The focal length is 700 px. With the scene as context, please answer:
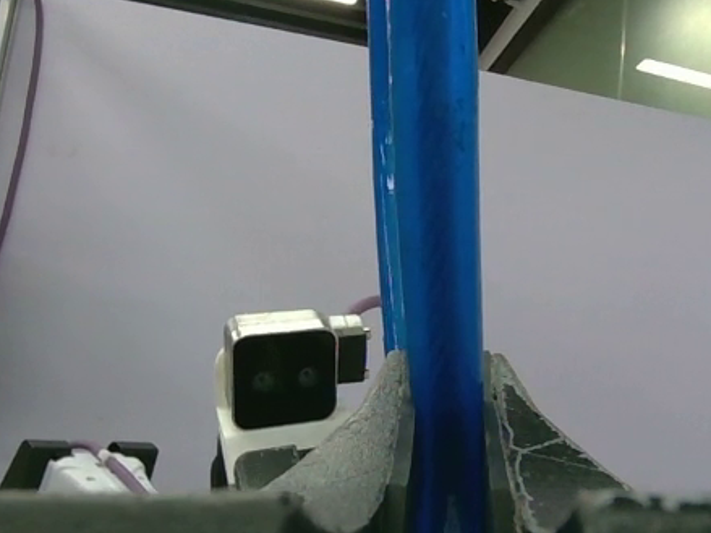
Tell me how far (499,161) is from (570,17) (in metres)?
1.644

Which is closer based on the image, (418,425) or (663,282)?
(418,425)

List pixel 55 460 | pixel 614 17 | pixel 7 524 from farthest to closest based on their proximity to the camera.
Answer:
1. pixel 614 17
2. pixel 55 460
3. pixel 7 524

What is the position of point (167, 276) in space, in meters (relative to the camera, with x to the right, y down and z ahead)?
(-0.208, 0.012, 0.835)

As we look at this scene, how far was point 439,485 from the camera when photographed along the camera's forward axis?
0.257 ft

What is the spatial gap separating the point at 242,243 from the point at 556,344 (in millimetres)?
408

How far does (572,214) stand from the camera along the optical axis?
89.9cm

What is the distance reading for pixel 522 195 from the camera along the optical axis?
0.895 m

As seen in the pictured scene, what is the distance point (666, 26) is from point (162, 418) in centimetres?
164.3

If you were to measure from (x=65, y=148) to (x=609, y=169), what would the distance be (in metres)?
0.668

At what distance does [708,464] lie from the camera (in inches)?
34.34

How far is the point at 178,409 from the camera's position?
0.815 m

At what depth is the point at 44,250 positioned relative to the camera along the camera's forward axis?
0.826 meters

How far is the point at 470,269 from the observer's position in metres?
0.108

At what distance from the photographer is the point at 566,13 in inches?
91.96

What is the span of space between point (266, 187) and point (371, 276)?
0.536ft

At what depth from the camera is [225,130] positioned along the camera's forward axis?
86.5 cm

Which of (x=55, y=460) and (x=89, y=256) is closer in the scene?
(x=55, y=460)

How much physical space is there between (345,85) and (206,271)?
28.5cm

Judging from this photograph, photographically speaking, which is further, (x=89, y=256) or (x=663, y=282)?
(x=663, y=282)

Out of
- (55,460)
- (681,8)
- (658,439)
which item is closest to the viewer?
(55,460)

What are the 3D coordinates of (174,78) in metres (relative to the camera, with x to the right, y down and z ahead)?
(-0.208, -0.220, 0.868)

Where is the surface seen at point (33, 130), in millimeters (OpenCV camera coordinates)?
(-354, -151, 845)
